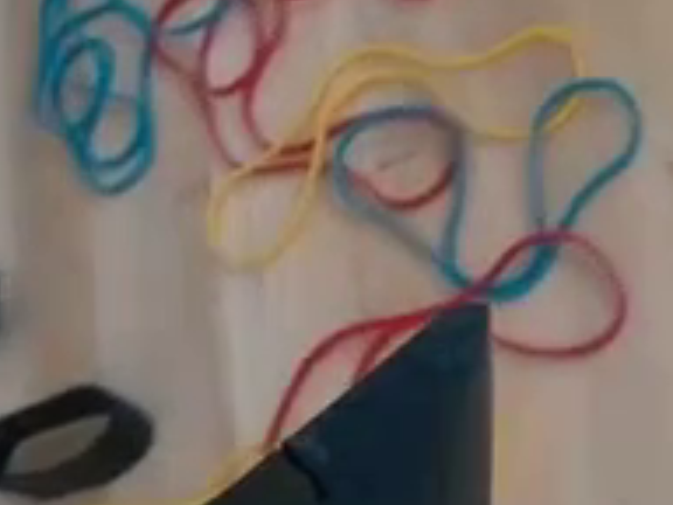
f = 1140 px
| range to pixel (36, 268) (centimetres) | 40 |
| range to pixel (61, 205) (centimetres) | 41 |
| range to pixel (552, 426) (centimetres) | 30 |
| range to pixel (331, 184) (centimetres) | 36 |
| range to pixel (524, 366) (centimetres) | 31 |
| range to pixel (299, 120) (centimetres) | 37 |
